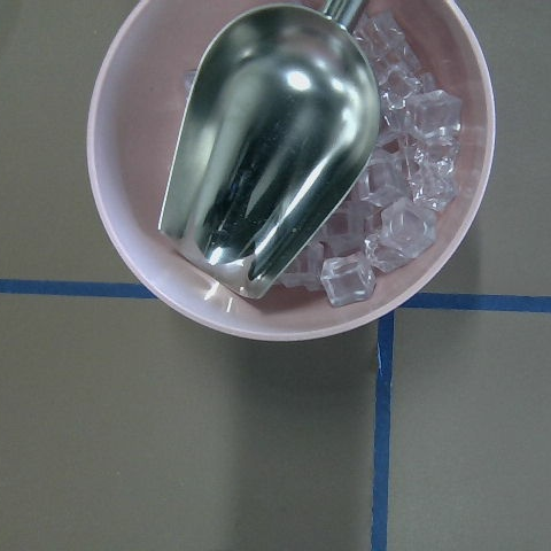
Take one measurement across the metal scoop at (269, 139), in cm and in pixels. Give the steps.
Physical span ~ 9.7 cm
Edge pixels: (184, 117), (364, 164)
Span in the image = sqrt((364 - 184)**2 + (164 - 117)**2) = 186 px
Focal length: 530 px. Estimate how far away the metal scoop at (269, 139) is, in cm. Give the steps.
Distance = focal length * physical span / span in the image = 530 * 9.7 / 186 = 27.6 cm
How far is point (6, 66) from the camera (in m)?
0.385
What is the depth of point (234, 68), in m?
0.258
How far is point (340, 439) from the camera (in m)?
0.341
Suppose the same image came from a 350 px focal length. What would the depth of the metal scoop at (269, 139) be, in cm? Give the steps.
Distance = focal length * physical span / span in the image = 350 * 9.7 / 186 = 18.3 cm
